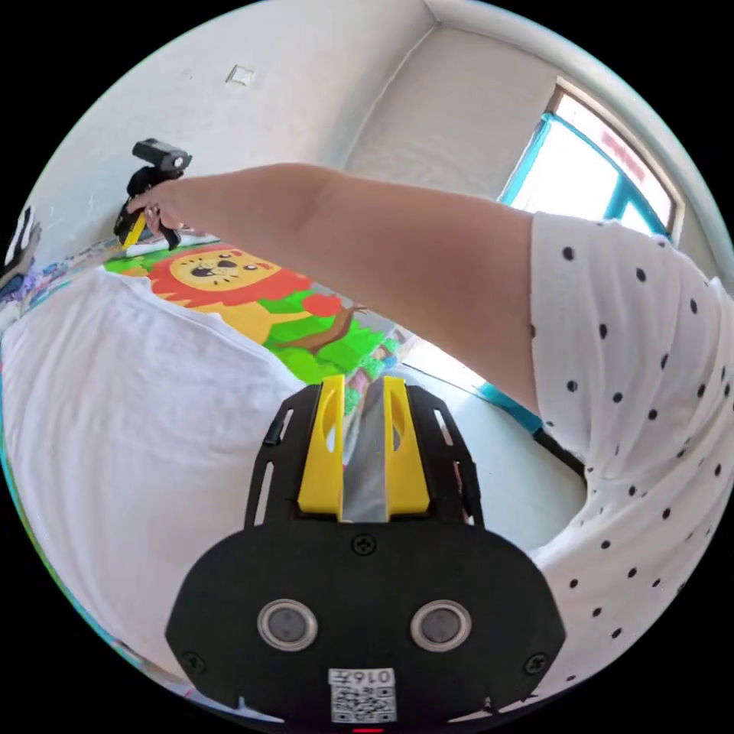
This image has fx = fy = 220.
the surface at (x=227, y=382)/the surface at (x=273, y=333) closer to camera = The surface at (x=227, y=382).
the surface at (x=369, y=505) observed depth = 26.7 cm.
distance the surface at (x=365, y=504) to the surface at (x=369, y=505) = 0.7 cm.
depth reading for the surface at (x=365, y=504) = 26.8 cm.
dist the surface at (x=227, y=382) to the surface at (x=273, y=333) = 13.4 cm.
